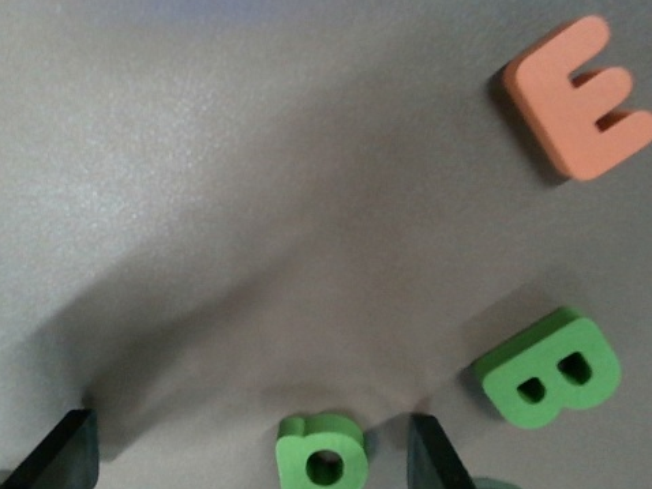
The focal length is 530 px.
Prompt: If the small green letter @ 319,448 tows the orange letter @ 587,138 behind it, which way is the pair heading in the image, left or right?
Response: Left.

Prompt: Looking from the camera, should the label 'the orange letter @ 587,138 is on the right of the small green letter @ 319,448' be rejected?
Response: No.

